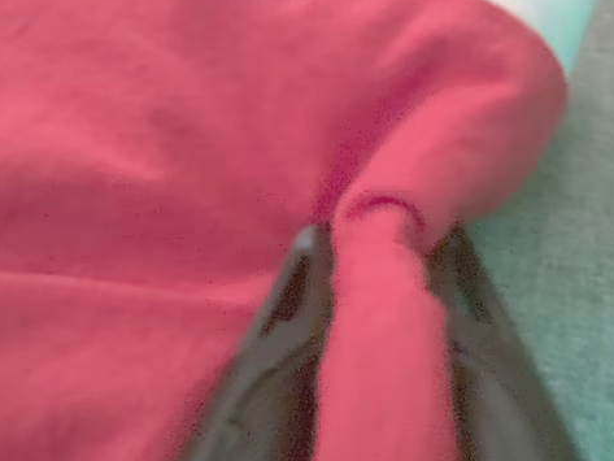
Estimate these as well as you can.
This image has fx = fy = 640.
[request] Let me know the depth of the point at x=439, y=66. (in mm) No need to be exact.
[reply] Approx. 95 mm.
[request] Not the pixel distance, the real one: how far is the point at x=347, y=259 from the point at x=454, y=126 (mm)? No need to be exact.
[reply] Approx. 25 mm.
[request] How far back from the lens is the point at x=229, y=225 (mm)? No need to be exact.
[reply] Approx. 103 mm.
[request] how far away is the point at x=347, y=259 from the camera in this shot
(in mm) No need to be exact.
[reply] Approx. 88 mm.
